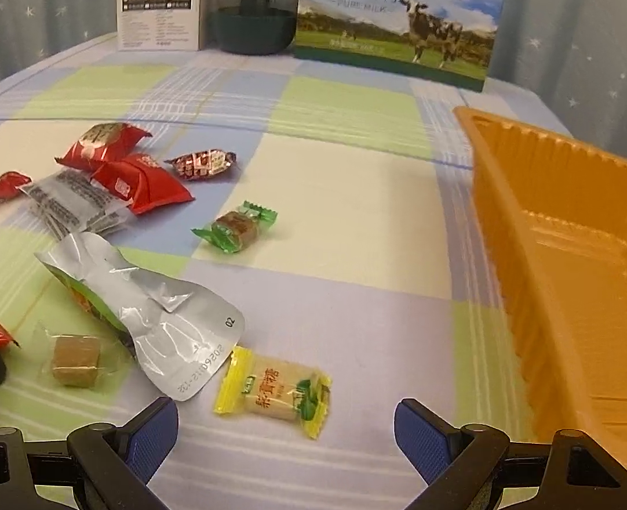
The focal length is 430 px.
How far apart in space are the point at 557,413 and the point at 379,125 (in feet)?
1.061

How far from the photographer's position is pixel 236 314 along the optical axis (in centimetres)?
18.9

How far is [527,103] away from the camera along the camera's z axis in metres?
0.574

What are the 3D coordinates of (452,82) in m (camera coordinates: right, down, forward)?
(0.196, -0.244, 0.555)

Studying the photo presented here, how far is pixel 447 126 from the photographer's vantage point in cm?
42.7

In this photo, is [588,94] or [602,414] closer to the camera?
[602,414]

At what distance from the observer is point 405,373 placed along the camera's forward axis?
188 mm

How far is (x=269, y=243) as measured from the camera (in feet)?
0.815

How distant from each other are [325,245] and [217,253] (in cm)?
6.3

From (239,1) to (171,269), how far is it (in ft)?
1.501

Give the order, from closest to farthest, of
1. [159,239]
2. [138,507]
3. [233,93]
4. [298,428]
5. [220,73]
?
[138,507] → [298,428] → [159,239] → [233,93] → [220,73]

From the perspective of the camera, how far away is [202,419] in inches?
6.26

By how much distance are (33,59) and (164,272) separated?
95.5 cm

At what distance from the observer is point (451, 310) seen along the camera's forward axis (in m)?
0.224

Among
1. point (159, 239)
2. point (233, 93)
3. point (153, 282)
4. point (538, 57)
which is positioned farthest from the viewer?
point (538, 57)

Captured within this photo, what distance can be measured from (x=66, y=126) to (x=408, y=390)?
37.7cm

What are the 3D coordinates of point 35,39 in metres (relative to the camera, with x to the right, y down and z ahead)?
(-0.625, -0.522, 0.763)

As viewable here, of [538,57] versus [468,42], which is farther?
[538,57]

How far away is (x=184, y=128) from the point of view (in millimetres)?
358

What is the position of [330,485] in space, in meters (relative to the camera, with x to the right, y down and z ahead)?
(0.007, 0.085, 0.144)

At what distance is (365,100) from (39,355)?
1.315 feet

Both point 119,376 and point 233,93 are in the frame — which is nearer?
point 119,376

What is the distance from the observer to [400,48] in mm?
538
